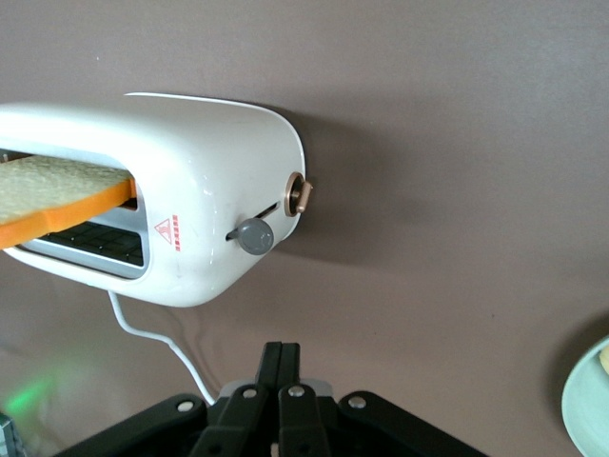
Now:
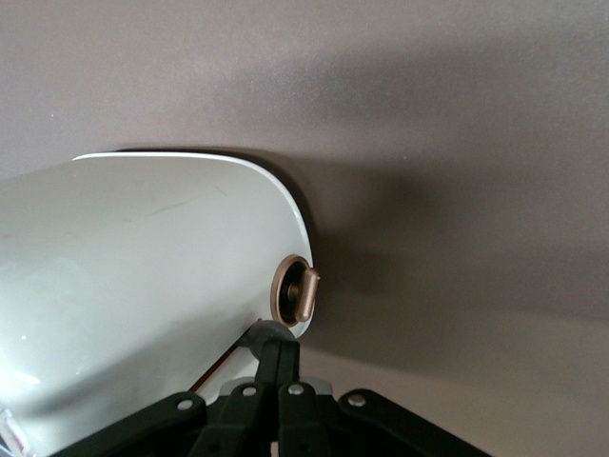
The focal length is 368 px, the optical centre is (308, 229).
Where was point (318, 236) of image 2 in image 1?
[307, 170]
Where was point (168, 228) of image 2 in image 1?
[242, 134]
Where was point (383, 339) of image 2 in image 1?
[341, 243]
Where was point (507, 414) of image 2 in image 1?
[411, 290]
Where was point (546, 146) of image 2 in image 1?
[445, 124]
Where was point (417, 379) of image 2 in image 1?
[359, 271]
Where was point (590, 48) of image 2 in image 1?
[467, 76]
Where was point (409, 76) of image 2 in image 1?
[379, 75]
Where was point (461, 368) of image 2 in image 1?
[387, 261]
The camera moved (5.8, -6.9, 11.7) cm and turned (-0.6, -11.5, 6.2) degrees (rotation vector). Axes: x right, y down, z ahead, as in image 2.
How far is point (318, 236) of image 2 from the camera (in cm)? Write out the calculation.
Match in image 1: (307, 170)
Lens distortion: small
Without the rotation = (307, 170) rotated by (0.6, 11.5, -6.2) degrees = (375, 161)
Disparity in y = 161 − 236 = -75 px
Pixels from centre = 161 − 229 = -68 px
Depth = (focal length × move down − pixels from centre × move ahead) / disparity = (368 × (-6.9) − (-68) × 11.7) / (-75) = (-2539.2 − (-795.6)) / (-75) = -1743.6 / (-75) = 23.2 cm
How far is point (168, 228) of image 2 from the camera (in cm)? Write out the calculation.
Match in image 1: (242, 134)
Lens distortion: small
Without the rotation = (242, 134) rotated by (0.6, 11.5, -6.2) degrees = (306, 135)
Disparity in x = 306 − 168 = 138 px
Pixels from centre = 306 − 308 = -2 px
Depth = (focal length × move right − pixels from centre × move ahead) / disparity = (368 × 5.8 − (-2) × 11.7) / 138 = (2134.4 − (-23.4)) / 138 = 2157.8 / 138 = 15.6 cm
